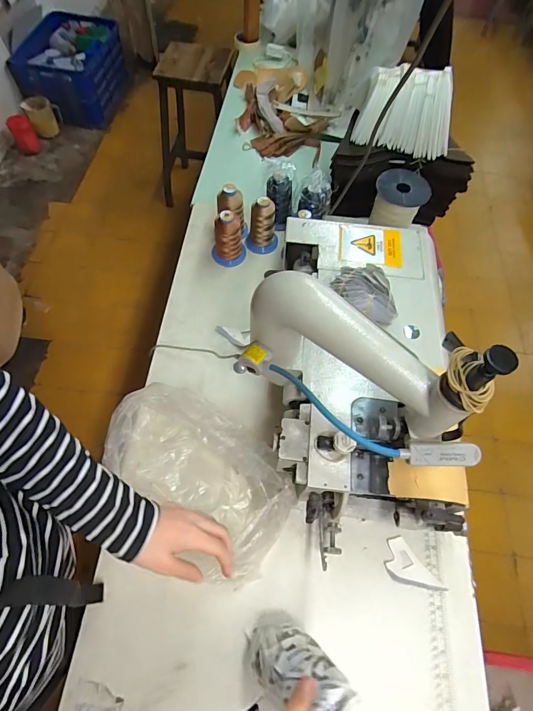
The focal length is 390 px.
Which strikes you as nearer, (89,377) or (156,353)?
(156,353)

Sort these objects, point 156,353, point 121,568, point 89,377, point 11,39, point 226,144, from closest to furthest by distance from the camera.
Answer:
point 121,568, point 156,353, point 226,144, point 89,377, point 11,39

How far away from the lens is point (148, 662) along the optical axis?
49.7 centimetres

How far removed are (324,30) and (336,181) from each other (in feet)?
1.97

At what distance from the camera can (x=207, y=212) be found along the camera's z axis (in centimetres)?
81.7

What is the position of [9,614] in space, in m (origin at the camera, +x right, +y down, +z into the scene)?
(-0.215, 0.216, 0.323)

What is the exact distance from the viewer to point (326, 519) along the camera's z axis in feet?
1.78

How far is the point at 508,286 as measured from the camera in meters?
1.68

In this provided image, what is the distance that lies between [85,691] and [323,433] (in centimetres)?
43.5

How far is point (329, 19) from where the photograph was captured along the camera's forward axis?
103.1 cm

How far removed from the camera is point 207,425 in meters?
0.57

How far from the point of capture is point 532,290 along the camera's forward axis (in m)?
1.70

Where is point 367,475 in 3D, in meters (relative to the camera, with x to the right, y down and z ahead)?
(0.126, 0.150, 0.483)

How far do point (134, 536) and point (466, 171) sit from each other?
0.82 meters

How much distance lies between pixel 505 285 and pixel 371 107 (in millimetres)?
1280

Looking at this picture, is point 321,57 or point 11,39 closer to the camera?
point 321,57

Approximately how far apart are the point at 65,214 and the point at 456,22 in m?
2.25

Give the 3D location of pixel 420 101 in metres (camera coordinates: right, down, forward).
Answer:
(0.280, -0.461, 0.701)

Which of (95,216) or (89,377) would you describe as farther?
(95,216)

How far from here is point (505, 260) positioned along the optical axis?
1.72 metres

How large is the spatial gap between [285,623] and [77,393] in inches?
43.94

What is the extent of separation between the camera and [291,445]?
0.50 m

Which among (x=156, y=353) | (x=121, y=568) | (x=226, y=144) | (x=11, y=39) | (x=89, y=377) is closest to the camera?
(x=121, y=568)
